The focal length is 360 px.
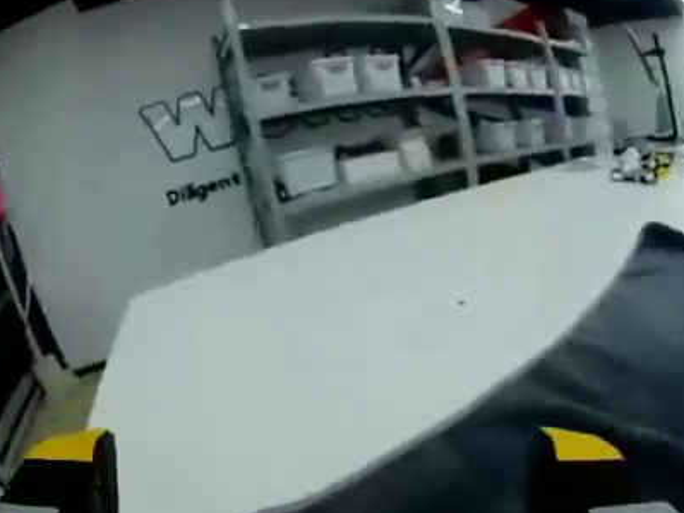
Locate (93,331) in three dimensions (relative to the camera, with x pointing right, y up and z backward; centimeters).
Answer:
(-170.5, -50.4, -203.7)

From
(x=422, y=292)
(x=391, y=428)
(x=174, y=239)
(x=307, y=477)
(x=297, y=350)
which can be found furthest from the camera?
(x=174, y=239)

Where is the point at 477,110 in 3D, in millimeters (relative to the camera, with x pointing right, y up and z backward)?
(1394, 1490, -3323)

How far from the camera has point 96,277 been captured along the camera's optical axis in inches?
79.73

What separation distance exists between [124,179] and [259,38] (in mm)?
1270

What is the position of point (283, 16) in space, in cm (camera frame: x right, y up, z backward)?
(-41.9, 188.3, -236.6)

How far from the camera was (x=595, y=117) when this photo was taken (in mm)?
3681

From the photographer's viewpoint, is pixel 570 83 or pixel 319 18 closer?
pixel 319 18

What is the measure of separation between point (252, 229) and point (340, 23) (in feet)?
5.065

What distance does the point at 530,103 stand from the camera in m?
3.583

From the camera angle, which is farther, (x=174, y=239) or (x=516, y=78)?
(x=516, y=78)

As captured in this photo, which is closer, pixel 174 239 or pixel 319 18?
pixel 319 18

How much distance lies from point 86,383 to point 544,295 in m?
2.445

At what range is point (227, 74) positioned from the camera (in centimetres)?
224.6

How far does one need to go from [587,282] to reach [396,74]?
211.6cm

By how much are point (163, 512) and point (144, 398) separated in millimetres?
190

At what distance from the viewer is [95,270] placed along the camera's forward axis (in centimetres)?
201.4

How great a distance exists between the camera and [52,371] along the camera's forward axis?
1705mm

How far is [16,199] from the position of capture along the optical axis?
163.6cm

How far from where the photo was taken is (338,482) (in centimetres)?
22.2

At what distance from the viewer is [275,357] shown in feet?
1.362

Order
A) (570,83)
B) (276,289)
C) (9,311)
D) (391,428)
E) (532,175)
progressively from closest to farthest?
1. (391,428)
2. (276,289)
3. (532,175)
4. (9,311)
5. (570,83)

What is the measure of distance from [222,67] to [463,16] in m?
1.952
